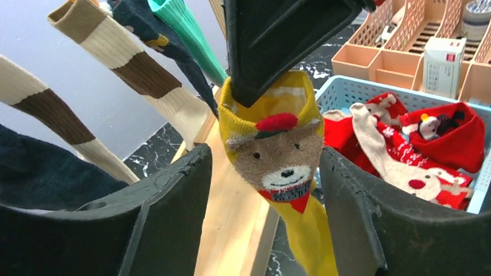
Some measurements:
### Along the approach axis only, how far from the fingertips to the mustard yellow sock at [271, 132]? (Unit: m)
about 0.007 meters

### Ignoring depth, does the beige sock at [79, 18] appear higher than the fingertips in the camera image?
yes

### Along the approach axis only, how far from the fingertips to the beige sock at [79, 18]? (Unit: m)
about 0.161 meters

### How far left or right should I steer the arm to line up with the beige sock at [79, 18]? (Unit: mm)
left by 175 millimeters

